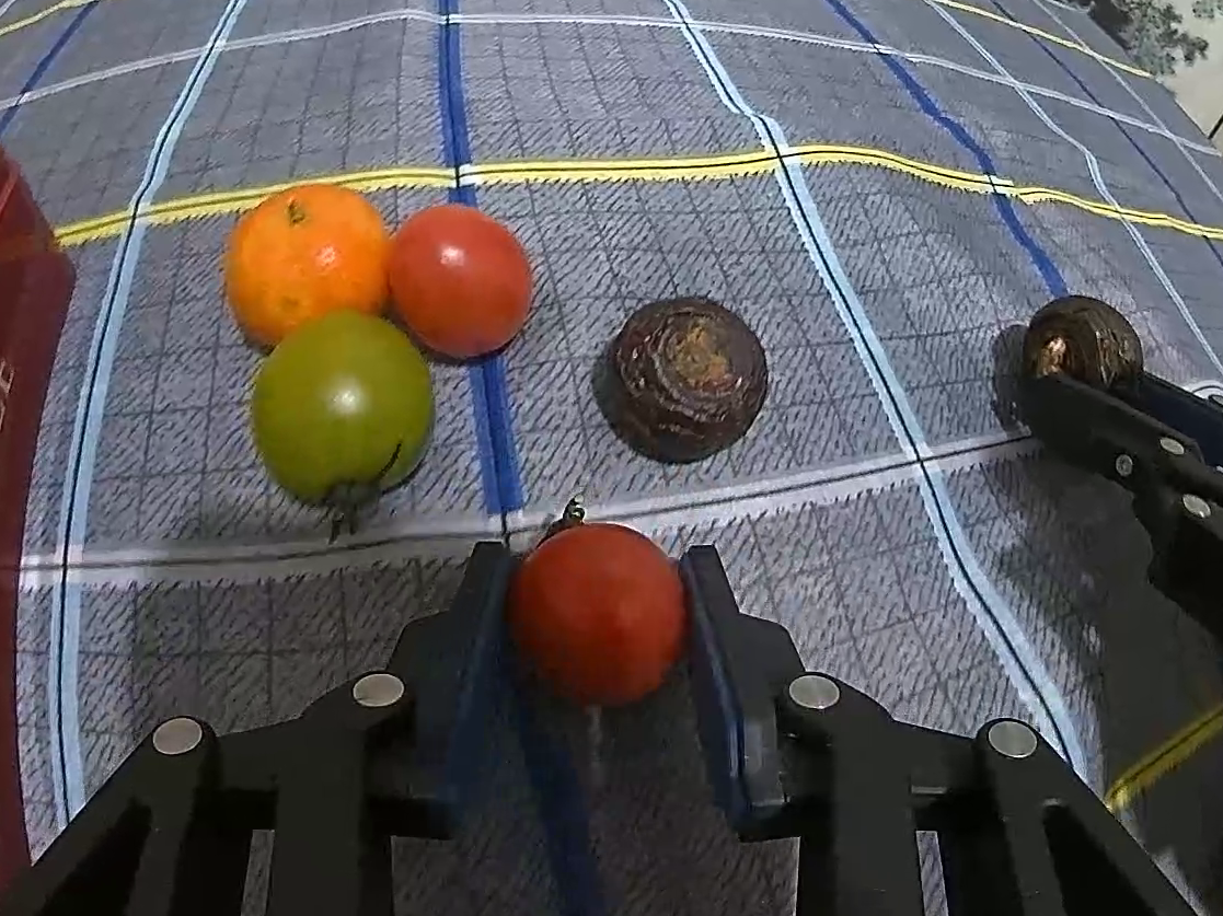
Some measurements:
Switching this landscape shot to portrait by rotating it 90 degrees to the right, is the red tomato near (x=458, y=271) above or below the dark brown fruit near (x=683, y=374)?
above
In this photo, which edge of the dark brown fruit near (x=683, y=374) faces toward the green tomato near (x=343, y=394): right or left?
left
